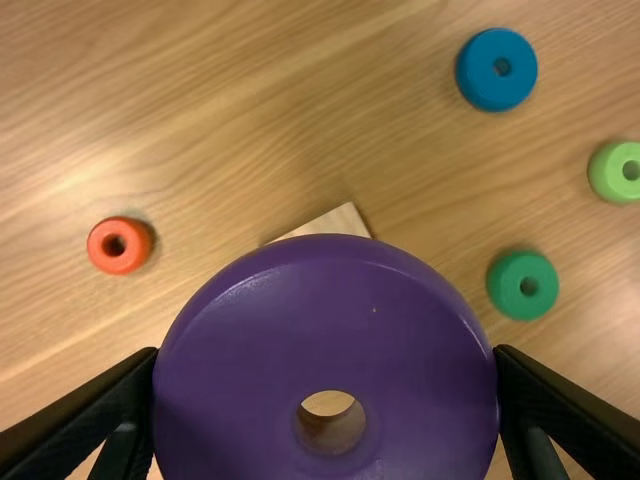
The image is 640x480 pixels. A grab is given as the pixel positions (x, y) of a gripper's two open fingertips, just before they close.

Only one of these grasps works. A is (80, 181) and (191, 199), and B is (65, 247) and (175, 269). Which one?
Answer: B

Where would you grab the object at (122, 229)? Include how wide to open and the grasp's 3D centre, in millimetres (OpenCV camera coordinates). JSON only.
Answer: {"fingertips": [[122, 204], [124, 287]], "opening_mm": 63, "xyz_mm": [-153, 6, 298]}

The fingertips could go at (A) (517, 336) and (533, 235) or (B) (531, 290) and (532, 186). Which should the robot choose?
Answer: A

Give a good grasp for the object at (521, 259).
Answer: [[509, 329], [524, 239]]

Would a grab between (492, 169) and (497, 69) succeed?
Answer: No

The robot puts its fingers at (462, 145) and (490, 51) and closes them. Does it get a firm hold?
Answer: No

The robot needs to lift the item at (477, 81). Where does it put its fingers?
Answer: [[458, 33], [521, 116]]

